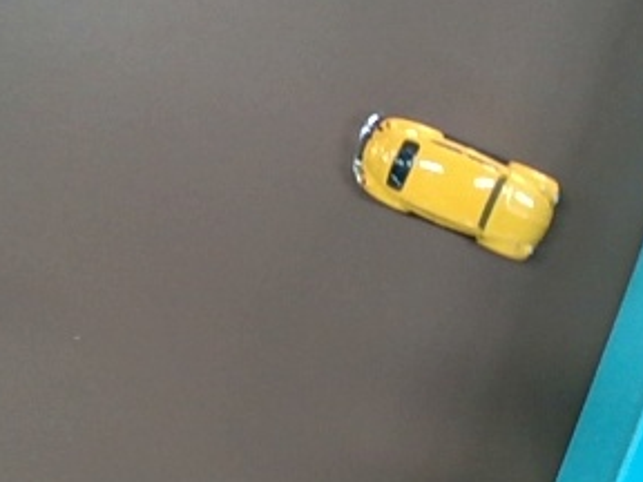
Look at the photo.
Edge to edge, the car spans 41 mm.
Measured from the camera, the car is 443 mm away.
Judging from the image, the car is about 108 mm long.
